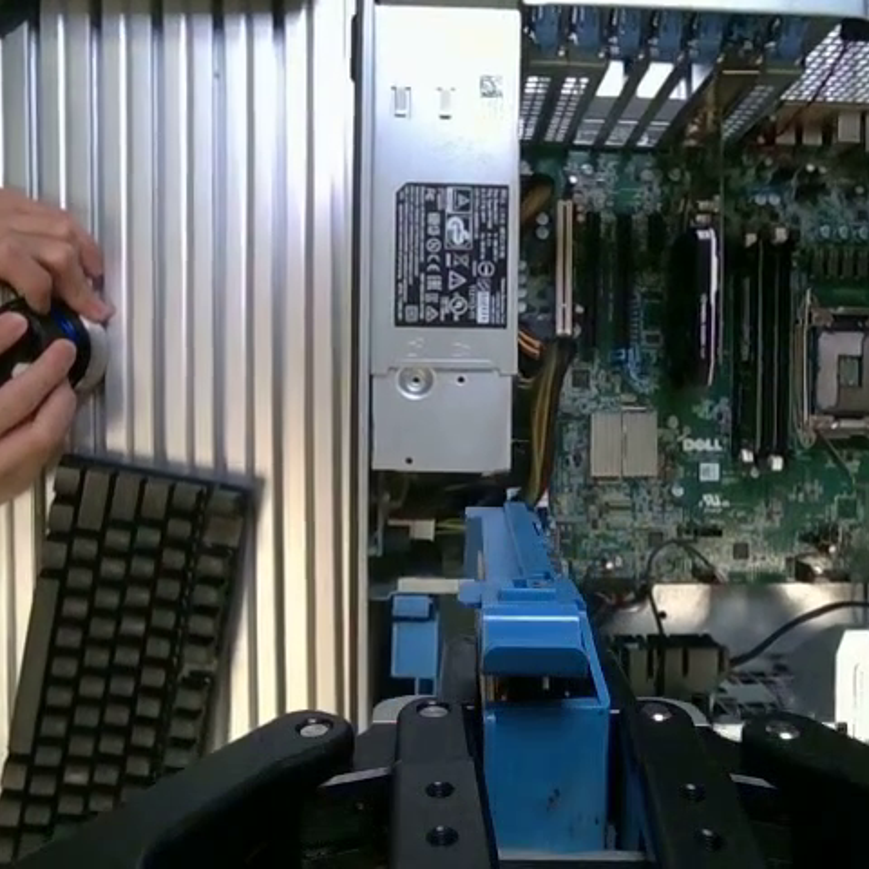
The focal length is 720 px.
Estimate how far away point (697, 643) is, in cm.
41.1
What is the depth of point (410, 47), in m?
0.315
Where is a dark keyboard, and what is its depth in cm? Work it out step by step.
Location: (124, 636)
Endpoints: (23, 659), (210, 693)
Size in the image = √((210 − 23)² + (693 − 659)²) = 190 px
True size ≈ 12.1 cm
Depth = focal length × true size / size in the image = 720 × 12.1 / 190 = 45.9 cm
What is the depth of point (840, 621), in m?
0.486
